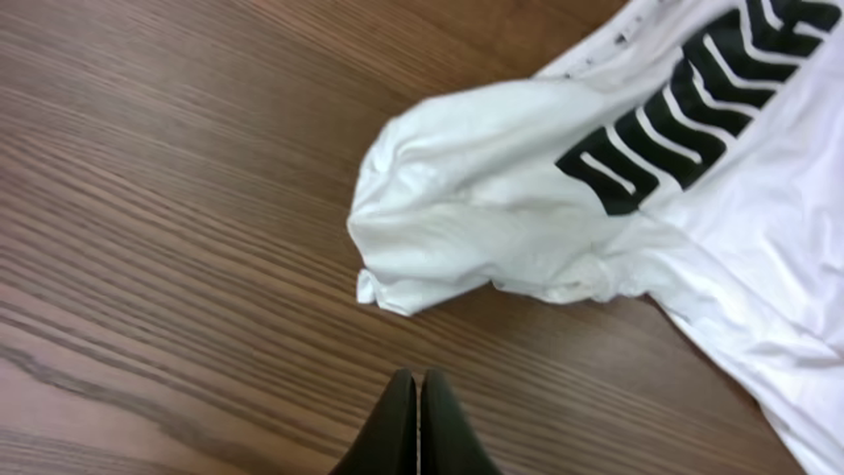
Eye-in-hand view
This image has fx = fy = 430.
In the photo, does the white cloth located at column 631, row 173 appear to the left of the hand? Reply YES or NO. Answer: NO
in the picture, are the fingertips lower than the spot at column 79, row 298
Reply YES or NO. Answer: YES
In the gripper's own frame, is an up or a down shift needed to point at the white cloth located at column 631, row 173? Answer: down
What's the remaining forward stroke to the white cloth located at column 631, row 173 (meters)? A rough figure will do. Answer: 0.22
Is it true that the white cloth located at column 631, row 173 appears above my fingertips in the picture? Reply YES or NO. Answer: YES
